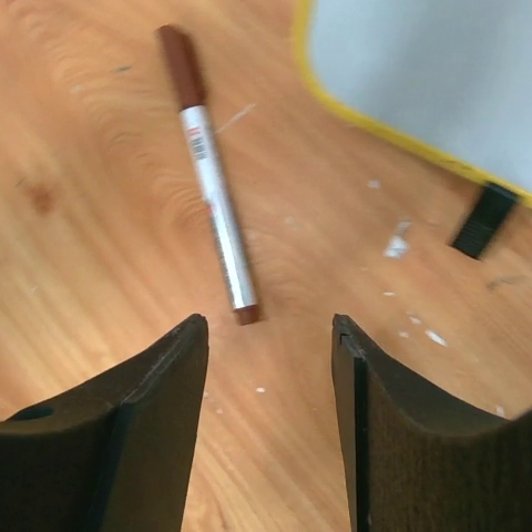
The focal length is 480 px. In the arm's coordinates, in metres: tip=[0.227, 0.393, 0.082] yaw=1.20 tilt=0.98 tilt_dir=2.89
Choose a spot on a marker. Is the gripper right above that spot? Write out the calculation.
Marker: at (173, 38)
Going straight down, the gripper lands at: (299, 322)
Gap right in the picture ~ -0.057 m
Gap up in the picture ~ 0.130 m
Picture right, in the arm's axes = (cos(yaw), sin(yaw)) = (cos(1.20), sin(1.20)) = (0.362, 0.932)
Picture up, in the arm's axes = (-sin(yaw), cos(yaw)) = (-0.932, 0.362)
Move = gap right * picture right + gap up * picture up = -0.057 * (0.362, 0.932) + 0.130 * (-0.932, 0.362) = (-0.142, -0.006) m
Goal = tip + move = (0.227, 0.393) + (-0.142, -0.006) = (0.085, 0.387) m
Length of the move = sqrt((-0.142)**2 + (-0.006)**2) = 0.142 m
Lined up (within 0.02 m)? 0.142 >= 0.02, so no
